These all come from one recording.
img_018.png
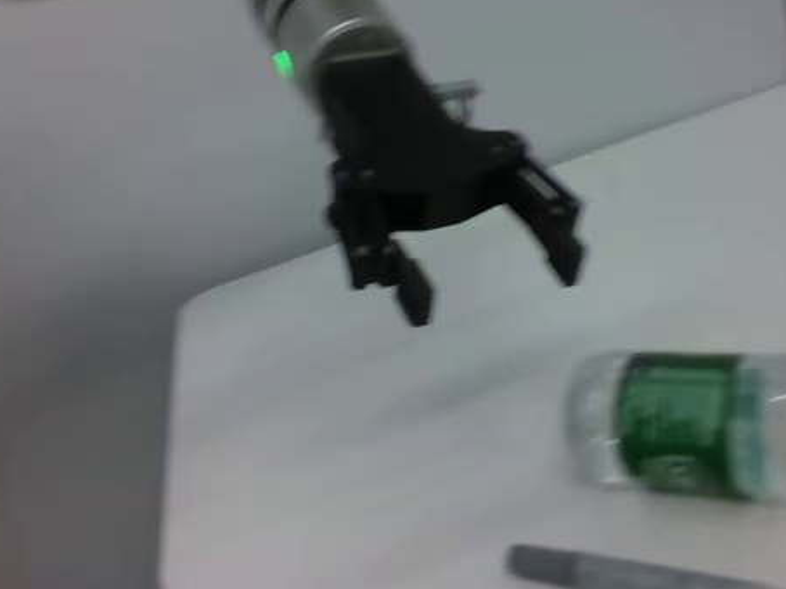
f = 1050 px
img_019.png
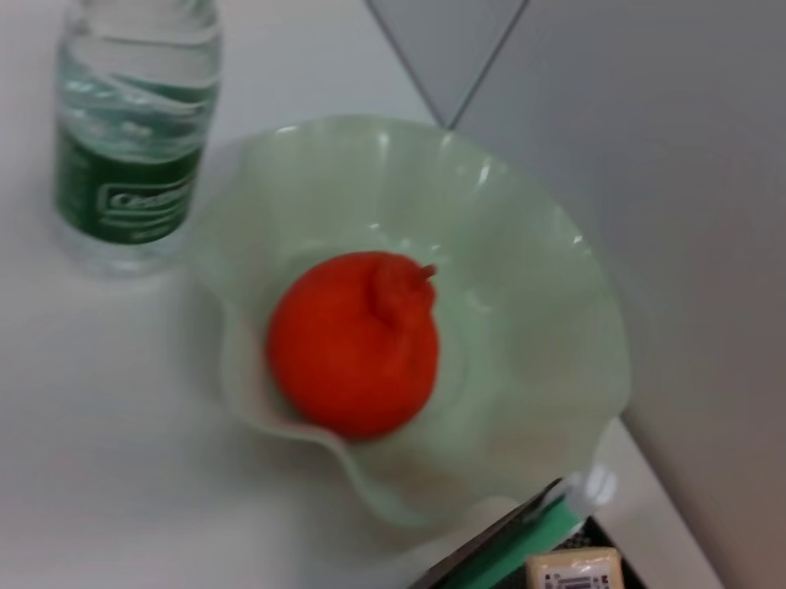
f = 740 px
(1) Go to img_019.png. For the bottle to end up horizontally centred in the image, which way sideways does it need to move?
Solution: right
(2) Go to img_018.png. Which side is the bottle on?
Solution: right
